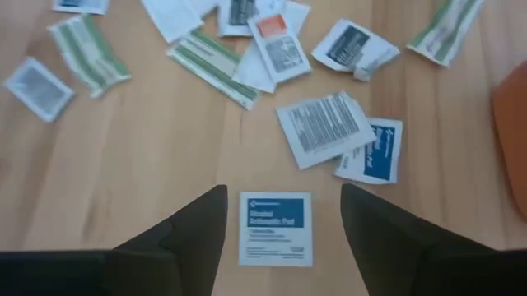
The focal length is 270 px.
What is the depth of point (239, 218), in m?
0.19
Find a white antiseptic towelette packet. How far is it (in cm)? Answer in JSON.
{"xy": [354, 52], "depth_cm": 21.0}
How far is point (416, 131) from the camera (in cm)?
19.5
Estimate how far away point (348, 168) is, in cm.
19.0
